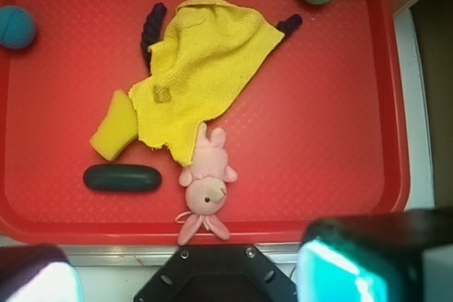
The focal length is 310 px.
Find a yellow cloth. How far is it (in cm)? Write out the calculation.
Pixel: (201, 69)
Endpoints: (142, 141), (242, 7)
Span in pixels = sqrt((242 - 142)**2 + (141 - 7)**2) = 167 px
Actual span ~ 15.4 cm
Distance = focal length * actual span / span in pixels = 310 * 15.4 / 167 = 28.6 cm
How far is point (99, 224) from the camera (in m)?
0.290
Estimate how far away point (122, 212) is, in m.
0.294
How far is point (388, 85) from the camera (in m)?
0.304
